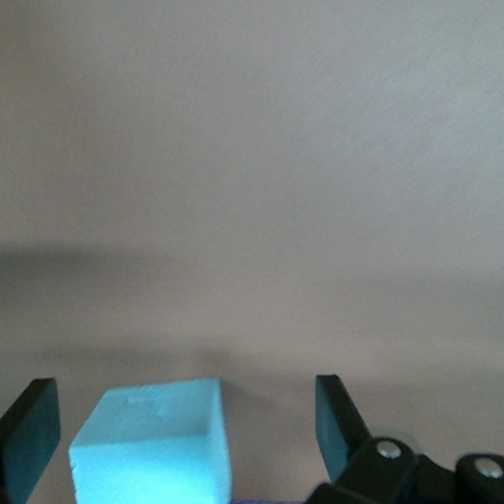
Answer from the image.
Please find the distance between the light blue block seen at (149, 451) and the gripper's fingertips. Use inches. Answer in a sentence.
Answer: Measured at the fingertips, my distance to the light blue block seen at (149, 451) is 2.2 in.
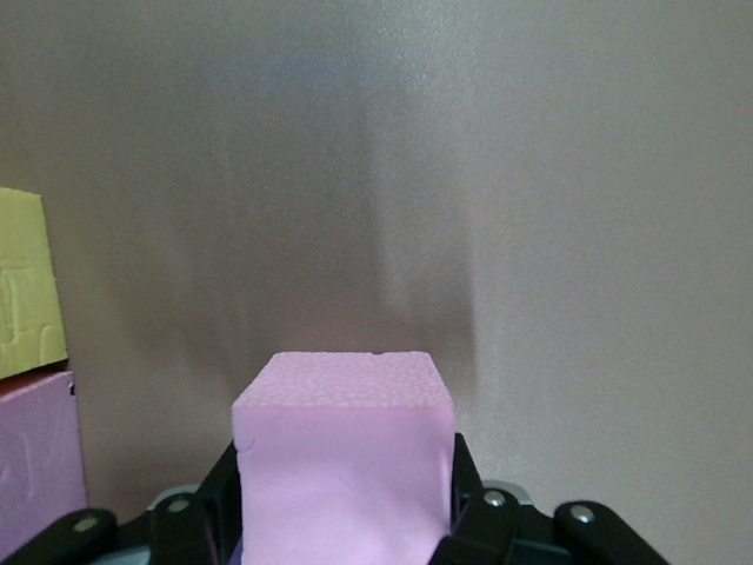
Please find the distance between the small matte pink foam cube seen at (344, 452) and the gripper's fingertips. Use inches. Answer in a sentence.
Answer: Measured at the fingertips, my distance to the small matte pink foam cube seen at (344, 452) is 2.0 in.
